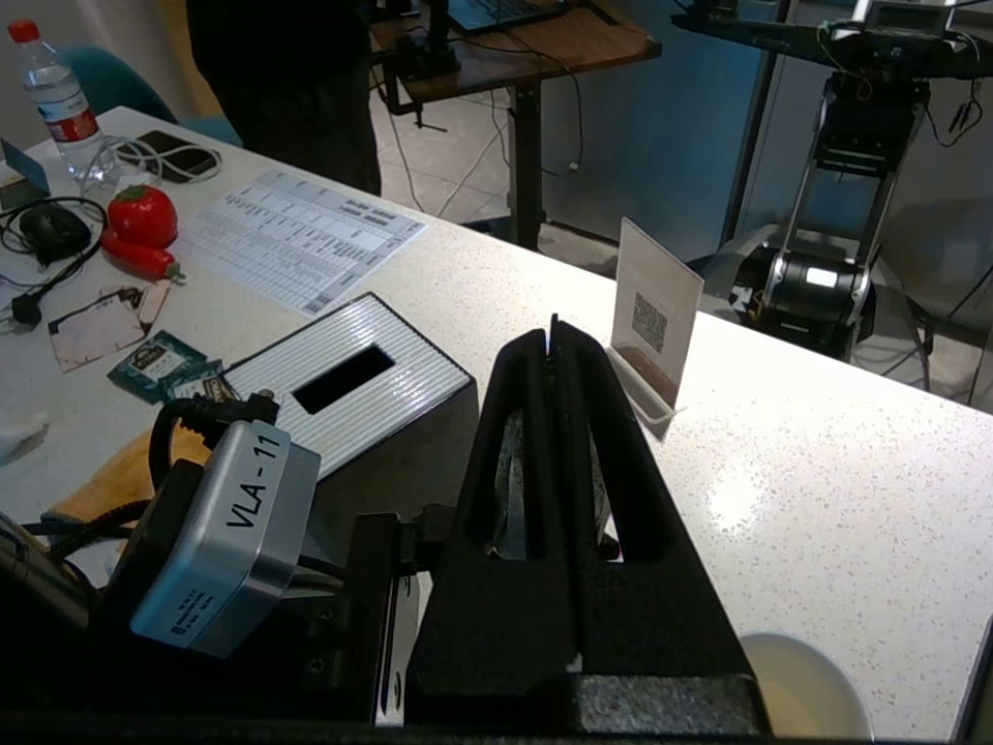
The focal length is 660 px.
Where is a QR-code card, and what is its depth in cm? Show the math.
Location: (163, 355)
Opposite edges: (130, 391), (183, 342)
Size in the image = √((183 - 130)² + (391 - 342)²) = 72 px
Real size ≈ 7.4 cm
Depth = focal length · real size / size in the image = 660 · 7.4 / 72 = 67.8 cm
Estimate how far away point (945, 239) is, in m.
1.566
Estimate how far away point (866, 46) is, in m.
1.092
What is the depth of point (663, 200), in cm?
193.0
